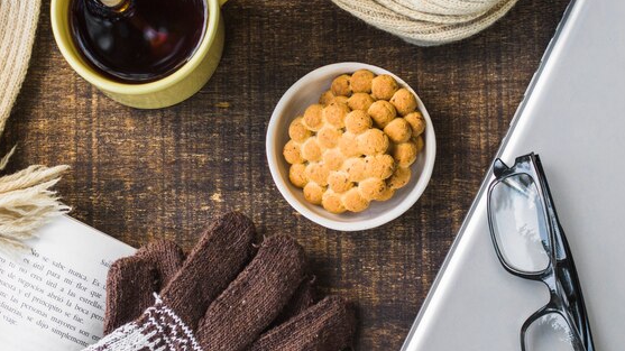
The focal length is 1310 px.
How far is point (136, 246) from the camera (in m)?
0.723
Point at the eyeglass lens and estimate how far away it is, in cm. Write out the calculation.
Pixel: (520, 223)
Opposite edges: (511, 175), (530, 273)
Size in the image = sqrt((530 - 511)^2 + (273 - 175)^2) = 100 px
Real size ≈ 5.0 cm
Distance = focal length * real size / size in the image = 1310 * 5.0 / 100 = 65.5 cm
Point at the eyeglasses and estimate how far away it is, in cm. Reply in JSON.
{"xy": [557, 270], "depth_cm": 65.5}
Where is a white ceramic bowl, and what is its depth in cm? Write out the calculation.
Pixel: (294, 193)
Opposite edges: (281, 99), (404, 211)
Size in the image = sqrt((404 - 281)^2 + (211 - 99)^2) = 166 px
Real size ≈ 8.9 cm
Distance = focal length * real size / size in the image = 1310 * 8.9 / 166 = 70.2 cm
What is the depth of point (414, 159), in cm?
69.0
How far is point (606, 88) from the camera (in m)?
0.670
